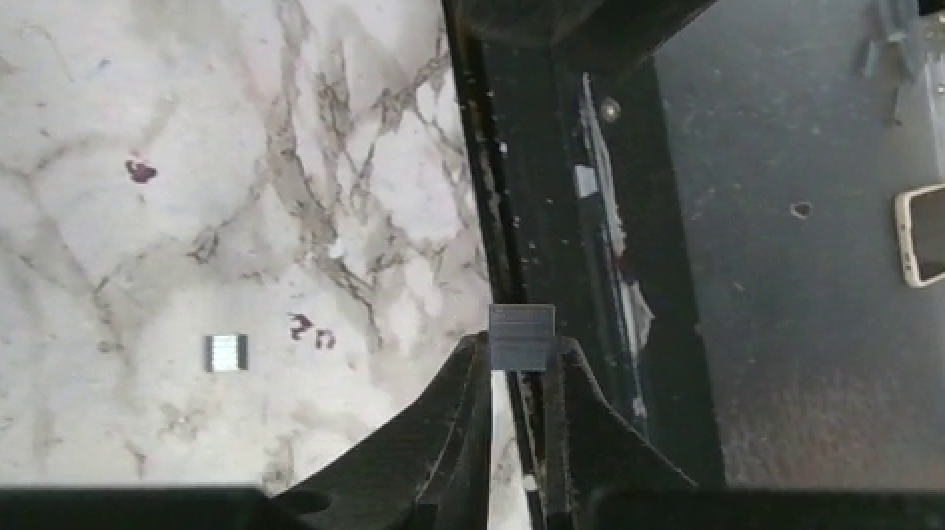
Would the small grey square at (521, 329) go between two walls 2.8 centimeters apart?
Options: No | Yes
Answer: Yes
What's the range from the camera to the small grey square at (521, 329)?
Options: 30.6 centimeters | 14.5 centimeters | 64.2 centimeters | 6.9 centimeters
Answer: 14.5 centimeters
